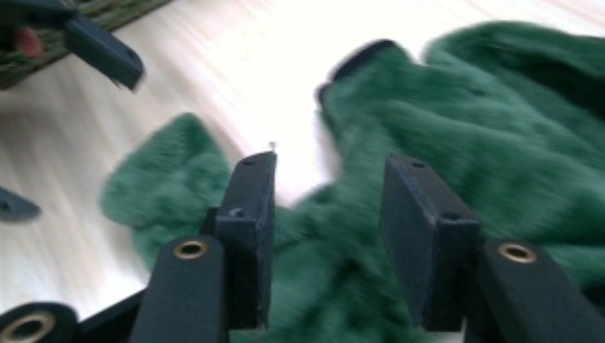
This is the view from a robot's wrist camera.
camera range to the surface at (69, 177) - 22 centimeters
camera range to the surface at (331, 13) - 26 centimeters
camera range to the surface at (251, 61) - 25 centimeters
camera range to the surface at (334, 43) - 25 centimeters
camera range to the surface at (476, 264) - 7 centimeters
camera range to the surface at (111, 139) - 23 centimeters
